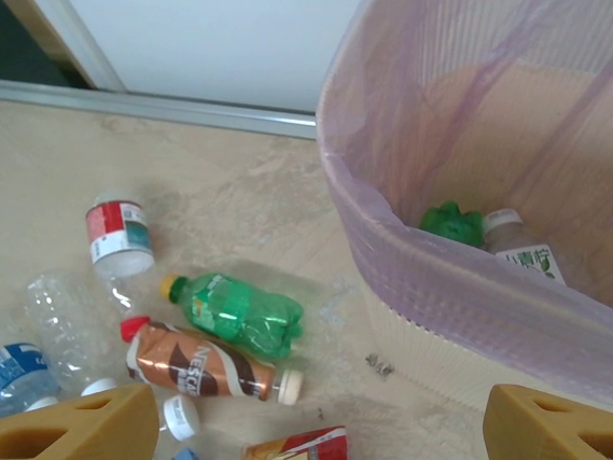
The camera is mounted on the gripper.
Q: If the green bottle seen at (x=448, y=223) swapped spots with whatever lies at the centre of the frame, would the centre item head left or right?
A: right
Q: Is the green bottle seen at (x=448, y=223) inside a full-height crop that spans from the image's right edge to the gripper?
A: yes
